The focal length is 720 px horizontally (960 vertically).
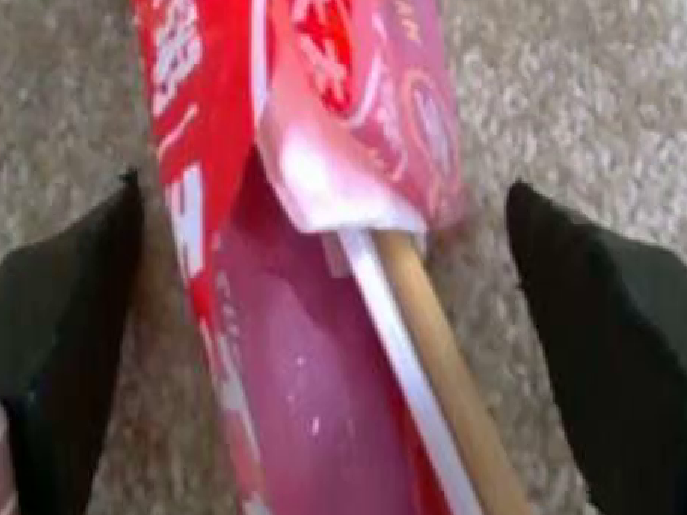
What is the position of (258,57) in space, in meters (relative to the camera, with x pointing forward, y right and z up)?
(0.108, -0.013, 0.023)

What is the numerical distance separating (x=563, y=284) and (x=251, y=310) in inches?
1.96

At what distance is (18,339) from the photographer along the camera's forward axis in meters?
0.09

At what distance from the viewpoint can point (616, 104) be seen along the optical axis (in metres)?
0.17

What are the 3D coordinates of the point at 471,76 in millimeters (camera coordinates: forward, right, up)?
(168, 29, 31)

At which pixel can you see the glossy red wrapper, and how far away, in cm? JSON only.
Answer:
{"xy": [266, 48], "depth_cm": 10.8}

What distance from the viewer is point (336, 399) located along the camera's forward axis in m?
0.12

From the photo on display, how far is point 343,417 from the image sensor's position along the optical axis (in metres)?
0.12

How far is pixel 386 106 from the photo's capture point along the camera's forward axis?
0.399 ft

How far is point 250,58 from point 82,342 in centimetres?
4.0

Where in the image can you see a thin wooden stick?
[482,466]

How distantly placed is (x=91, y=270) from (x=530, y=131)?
0.10 m

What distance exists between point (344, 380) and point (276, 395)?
1.1 centimetres

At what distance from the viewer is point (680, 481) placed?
0.09 metres

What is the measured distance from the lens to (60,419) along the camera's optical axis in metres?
0.09

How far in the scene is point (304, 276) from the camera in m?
0.12
